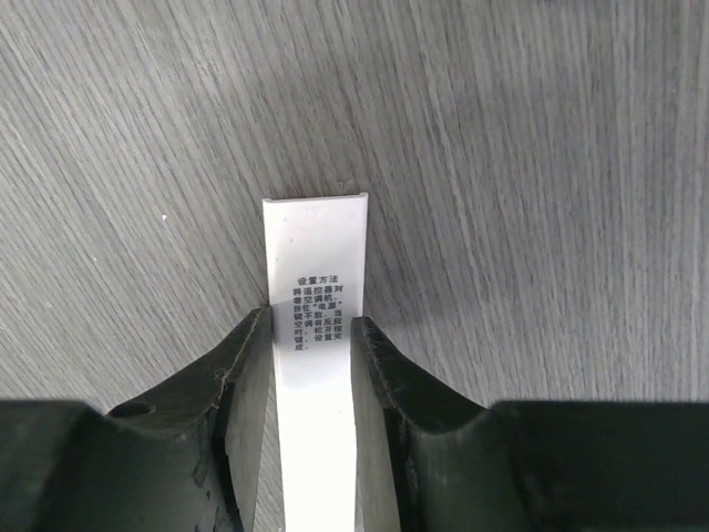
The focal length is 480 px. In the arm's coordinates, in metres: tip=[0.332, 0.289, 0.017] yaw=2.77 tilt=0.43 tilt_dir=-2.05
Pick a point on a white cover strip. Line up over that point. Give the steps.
White cover strip: at (315, 227)
Going straight down, the gripper lands at: (309, 320)
Offset right in the picture ≈ 0.002 m
Offset up in the picture ≈ 0.031 m
Picture right, in the arm's axes = (cos(yaw), sin(yaw)) = (cos(2.77), sin(2.77)) = (-0.932, 0.363)
Picture up, in the arm's axes = (-sin(yaw), cos(yaw)) = (-0.363, -0.932)
Move = offset right × picture right + offset up × picture up = 0.002 × (-0.932, 0.363) + 0.031 × (-0.363, -0.932) = (-0.013, -0.028) m
Goal = tip + move = (0.332, 0.289) + (-0.013, -0.028) = (0.319, 0.261) m
Distance to move = √((-0.013)² + (-0.028)²) = 0.031 m
Lined up before the move (within 0.02 m)? 0.031 ≥ 0.02, so no
